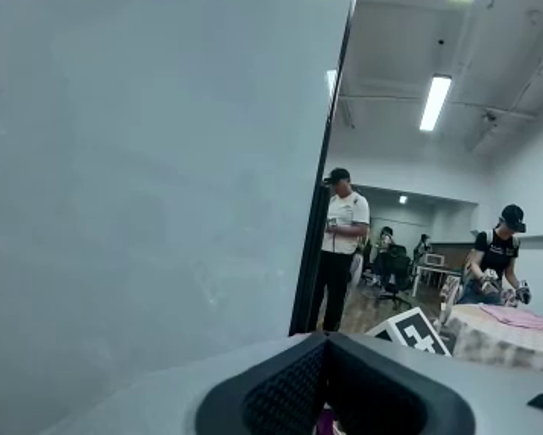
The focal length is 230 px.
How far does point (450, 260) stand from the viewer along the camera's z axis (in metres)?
3.85

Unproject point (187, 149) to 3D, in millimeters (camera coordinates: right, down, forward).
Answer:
(-52, -41, 138)

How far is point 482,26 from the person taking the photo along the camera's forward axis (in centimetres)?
122.6

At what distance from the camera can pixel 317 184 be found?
309 millimetres

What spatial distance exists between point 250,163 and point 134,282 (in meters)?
0.12

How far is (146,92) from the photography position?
10.7 cm

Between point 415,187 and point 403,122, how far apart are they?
1251 millimetres

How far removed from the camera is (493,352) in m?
0.63

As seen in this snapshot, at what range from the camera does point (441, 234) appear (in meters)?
3.79

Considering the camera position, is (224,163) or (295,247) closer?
(224,163)

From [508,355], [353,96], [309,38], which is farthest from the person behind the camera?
[353,96]

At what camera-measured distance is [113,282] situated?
0.360 feet

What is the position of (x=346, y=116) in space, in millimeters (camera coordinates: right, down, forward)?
(1368, -1968, 4042)

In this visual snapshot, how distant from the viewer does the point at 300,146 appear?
25.0 centimetres

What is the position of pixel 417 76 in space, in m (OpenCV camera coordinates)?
(1.887, -1.959, 2.421)

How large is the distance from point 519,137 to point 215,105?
4.10 meters

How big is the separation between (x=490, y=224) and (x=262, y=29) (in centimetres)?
473.3

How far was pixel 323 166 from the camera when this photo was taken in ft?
1.03

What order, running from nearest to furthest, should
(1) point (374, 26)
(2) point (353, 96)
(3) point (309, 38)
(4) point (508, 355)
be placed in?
(3) point (309, 38)
(4) point (508, 355)
(1) point (374, 26)
(2) point (353, 96)

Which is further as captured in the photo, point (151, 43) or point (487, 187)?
point (487, 187)

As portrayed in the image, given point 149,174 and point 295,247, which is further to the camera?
point 295,247

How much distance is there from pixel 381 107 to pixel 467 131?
5.282 feet

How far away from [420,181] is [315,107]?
434.0cm
